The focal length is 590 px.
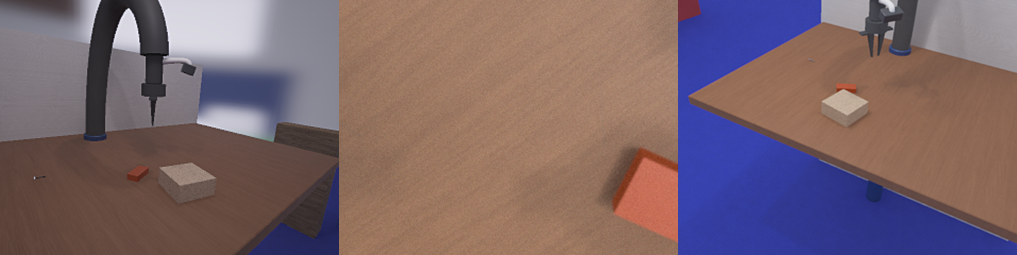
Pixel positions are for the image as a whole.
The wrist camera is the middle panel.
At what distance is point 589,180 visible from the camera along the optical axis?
279mm

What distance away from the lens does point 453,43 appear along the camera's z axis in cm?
26.8

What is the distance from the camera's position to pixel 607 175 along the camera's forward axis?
0.908 ft

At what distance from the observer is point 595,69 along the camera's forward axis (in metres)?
0.264

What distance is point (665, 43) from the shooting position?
10.15 inches

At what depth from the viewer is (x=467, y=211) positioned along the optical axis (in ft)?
0.950

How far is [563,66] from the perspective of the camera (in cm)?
26.5

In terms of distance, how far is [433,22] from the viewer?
0.267 meters
